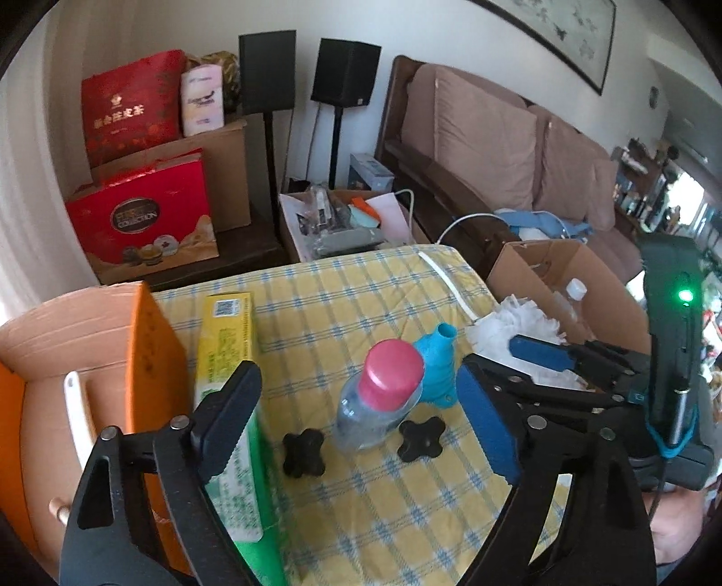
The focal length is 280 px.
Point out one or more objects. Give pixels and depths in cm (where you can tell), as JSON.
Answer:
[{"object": "pink cap", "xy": [379, 401], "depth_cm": 12.2}, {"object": "yellow checked tablecloth", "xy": [361, 293], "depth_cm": 31.7}, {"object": "yellow-green box", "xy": [230, 361]}, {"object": "open orange carton", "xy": [90, 361]}]

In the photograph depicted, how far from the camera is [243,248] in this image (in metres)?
0.620

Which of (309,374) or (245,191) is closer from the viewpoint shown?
(309,374)

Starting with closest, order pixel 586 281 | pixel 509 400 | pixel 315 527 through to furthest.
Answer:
1. pixel 509 400
2. pixel 315 527
3. pixel 586 281

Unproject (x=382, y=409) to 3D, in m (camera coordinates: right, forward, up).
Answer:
(0.012, 0.128, -0.058)

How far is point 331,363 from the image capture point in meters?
0.250

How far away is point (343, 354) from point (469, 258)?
41.0 centimetres

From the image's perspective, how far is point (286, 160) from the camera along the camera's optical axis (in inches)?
35.72

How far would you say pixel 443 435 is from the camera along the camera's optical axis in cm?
21.2

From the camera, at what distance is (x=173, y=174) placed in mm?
404

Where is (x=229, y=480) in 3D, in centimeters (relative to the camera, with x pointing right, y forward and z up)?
(-7.5, 12.0, -10.9)

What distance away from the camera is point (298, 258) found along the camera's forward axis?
55.7 centimetres

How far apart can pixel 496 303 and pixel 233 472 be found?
0.341m

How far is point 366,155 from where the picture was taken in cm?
99.1

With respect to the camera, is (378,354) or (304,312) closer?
(378,354)

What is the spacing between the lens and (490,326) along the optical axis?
25.5 cm

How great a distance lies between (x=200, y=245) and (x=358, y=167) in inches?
25.75

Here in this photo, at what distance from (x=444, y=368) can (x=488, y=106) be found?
0.988 m
